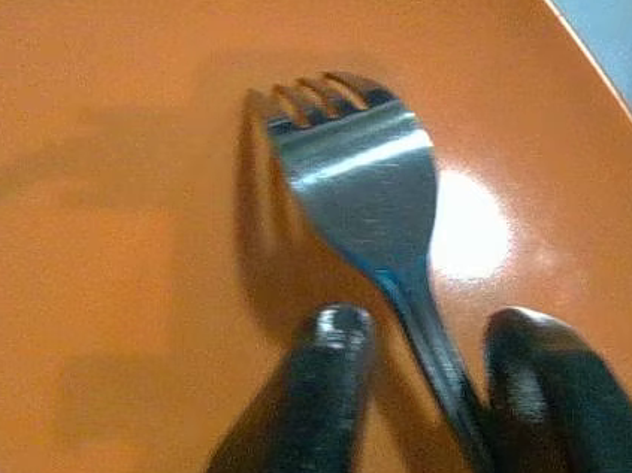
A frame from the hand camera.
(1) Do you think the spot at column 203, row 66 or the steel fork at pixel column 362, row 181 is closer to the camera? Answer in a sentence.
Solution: Checking the spot at column 203, row 66 against the steel fork at pixel column 362, row 181, the one with less depth is the steel fork at pixel column 362, row 181.
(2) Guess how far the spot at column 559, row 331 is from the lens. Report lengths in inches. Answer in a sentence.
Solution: In this image, the depth of the spot at column 559, row 331 is roughly 3.3 inches.
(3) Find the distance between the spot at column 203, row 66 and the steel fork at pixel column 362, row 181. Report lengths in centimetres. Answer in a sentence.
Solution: As the crow flies, the spot at column 203, row 66 to the steel fork at pixel column 362, row 181 is 4.6 centimetres.
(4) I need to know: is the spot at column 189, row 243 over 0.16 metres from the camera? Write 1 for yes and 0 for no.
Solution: 0
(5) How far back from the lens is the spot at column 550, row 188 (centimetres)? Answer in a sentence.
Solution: The spot at column 550, row 188 has a depth from the camera of 11.9 centimetres.
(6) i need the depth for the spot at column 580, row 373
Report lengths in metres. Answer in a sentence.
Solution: From where the picture was taken, the spot at column 580, row 373 is about 0.070 metres away.
